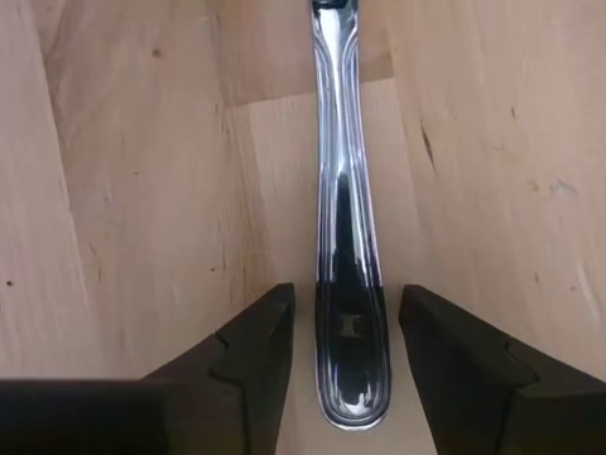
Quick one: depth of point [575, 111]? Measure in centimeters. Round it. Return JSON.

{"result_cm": 10}

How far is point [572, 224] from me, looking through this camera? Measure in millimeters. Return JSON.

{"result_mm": 101}

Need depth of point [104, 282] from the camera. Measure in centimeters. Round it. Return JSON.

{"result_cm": 11}

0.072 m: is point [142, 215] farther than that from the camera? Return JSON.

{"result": true}

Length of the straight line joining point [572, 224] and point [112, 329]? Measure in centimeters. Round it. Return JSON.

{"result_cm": 12}

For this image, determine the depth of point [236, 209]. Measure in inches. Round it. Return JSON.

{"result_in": 4}

